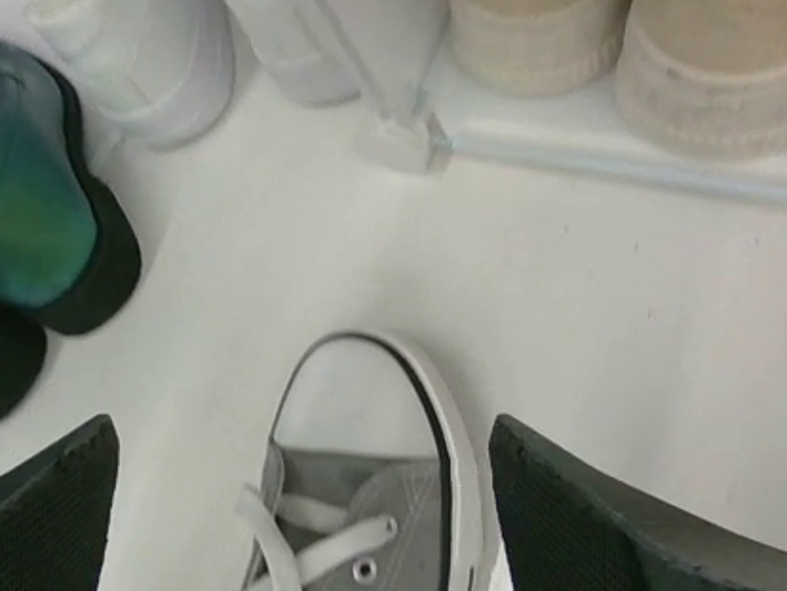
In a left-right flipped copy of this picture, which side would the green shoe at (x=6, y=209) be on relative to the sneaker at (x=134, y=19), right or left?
Right.
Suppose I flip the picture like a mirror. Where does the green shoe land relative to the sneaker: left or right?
Right.
